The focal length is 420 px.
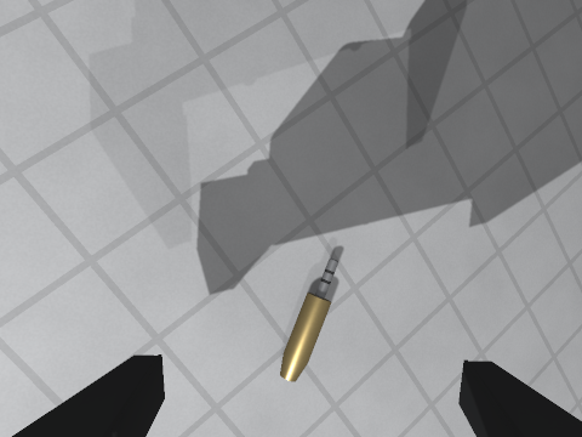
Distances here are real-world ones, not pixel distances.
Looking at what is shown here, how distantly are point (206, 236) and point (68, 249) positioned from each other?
0.039 meters

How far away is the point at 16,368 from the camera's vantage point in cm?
11.9

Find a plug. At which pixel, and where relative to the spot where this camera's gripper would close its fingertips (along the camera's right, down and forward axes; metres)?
[307,327], offset (0.000, -0.003, 0.037)

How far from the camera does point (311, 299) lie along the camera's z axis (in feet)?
0.458

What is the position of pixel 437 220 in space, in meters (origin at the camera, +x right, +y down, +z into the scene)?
(0.058, 0.001, 0.163)

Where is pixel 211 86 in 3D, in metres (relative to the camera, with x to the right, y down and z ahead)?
(-0.025, -0.041, 0.131)

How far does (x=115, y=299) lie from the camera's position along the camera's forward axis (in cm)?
12.6

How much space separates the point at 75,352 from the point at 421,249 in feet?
0.403

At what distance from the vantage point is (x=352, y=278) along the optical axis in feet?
0.499

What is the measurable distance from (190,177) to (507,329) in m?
0.148

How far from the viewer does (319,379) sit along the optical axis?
15.0cm

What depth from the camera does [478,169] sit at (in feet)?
0.553

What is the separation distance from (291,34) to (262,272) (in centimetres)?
8.0

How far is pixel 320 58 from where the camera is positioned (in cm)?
14.3

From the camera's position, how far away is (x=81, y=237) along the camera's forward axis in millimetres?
122
